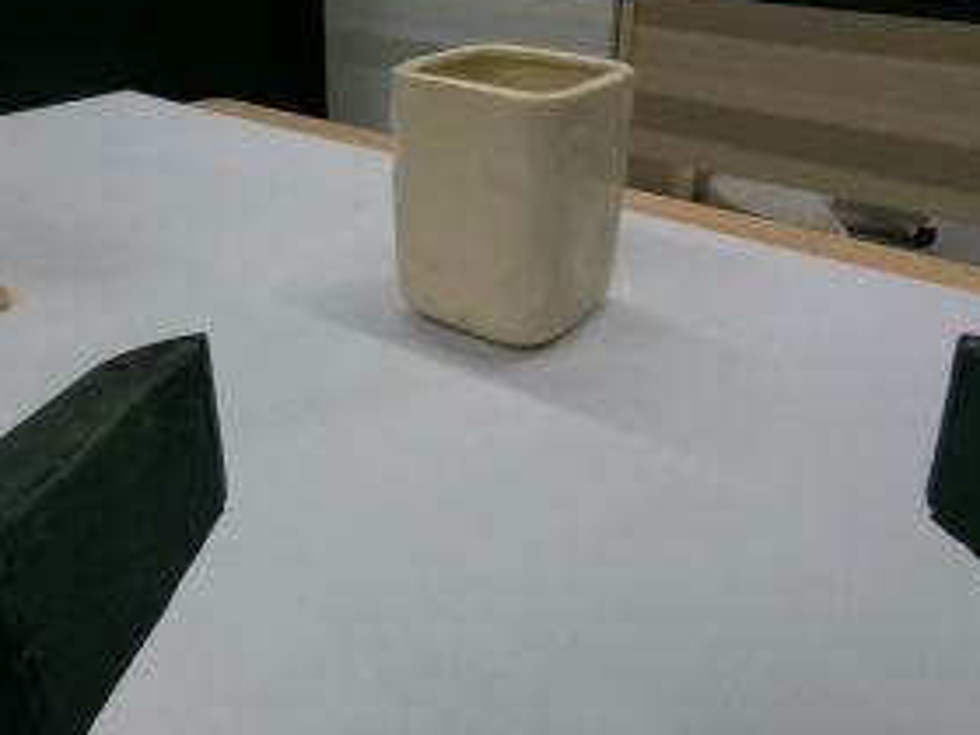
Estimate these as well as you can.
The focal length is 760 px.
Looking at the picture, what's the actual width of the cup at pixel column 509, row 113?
3.6 inches
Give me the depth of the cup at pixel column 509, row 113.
10.5 inches
